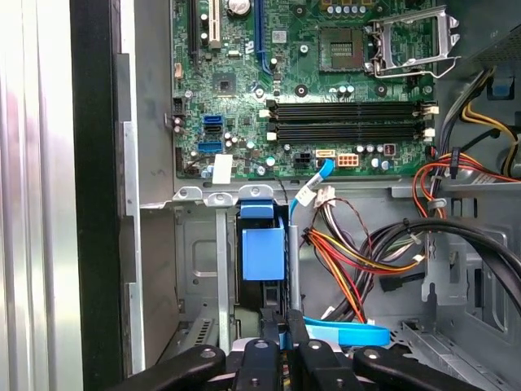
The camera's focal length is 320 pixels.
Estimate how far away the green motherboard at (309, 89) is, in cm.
30.2
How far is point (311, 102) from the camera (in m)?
0.302
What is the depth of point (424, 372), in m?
0.095
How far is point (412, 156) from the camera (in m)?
0.304
